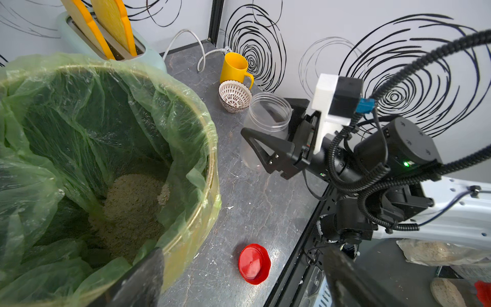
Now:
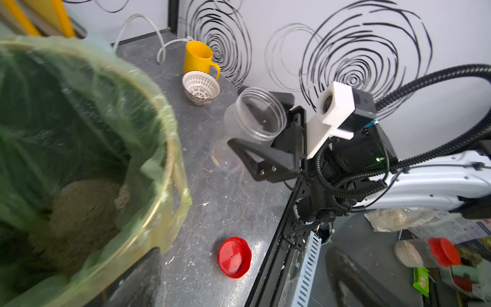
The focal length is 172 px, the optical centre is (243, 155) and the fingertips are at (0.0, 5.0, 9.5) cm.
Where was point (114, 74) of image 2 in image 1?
[171, 92]
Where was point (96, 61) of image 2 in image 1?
[158, 81]
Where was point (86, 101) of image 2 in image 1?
[144, 111]
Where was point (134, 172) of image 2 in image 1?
[174, 174]
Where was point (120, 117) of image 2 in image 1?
[170, 127]
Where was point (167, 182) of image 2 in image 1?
[207, 191]
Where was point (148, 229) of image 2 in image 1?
[191, 231]
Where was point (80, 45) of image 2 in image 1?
[147, 67]
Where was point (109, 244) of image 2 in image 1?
[161, 238]
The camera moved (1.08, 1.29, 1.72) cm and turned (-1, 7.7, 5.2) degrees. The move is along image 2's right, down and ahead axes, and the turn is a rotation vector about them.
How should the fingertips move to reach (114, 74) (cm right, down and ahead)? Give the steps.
In image 1: (171, 92)
Lens distortion: small
Without the rotation = (171, 92) rotated by (1, -7.7, -5.2) degrees = (135, 92)
Parallax in x = 135 - 114 = 21 px
Pixels from centre = 135 - 243 = -108 px
Depth = (focal length · move right - pixels from centre · move ahead) / parallax = (172 · 1.08 - (-108) · 1.72) / 21 = (185.76 - (-185.76)) / 21 = 371.52 / 21 = 17.7 cm
Right of the camera ≈ -13.3 cm
Down from the camera ≈ -7.9 cm
Offset = (right, down, depth) - fingertips = (-13.3, -7.9, 17.7) - (0.0, 5.0, 9.5) = (-13.3, -12.9, 8.2) cm
If I closed now, would that point be between the fingertips? no
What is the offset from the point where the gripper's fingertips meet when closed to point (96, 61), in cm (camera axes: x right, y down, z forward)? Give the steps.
In image 1: (158, 81)
Lens distortion: small
Without the rotation = (158, 81) rotated by (1, -7.7, -5.2) degrees = (119, 81)
Parallax in x = 119 - 96 = 23 px
Pixels from centre = 119 - 243 = -124 px
Depth = (focal length · move right - pixels from centre · move ahead) / parallax = (172 · 1.08 - (-124) · 1.72) / 23 = (185.76 - (-213.28)) / 23 = 399.04 / 23 = 17.3 cm
Right of the camera ≈ -14.8 cm
Down from the camera ≈ -8.9 cm
Offset = (right, down, depth) - fingertips = (-14.8, -8.9, 17.3) - (0.0, 5.0, 9.5) = (-14.8, -13.9, 7.8) cm
If I closed now, would that point be between the fingertips? no
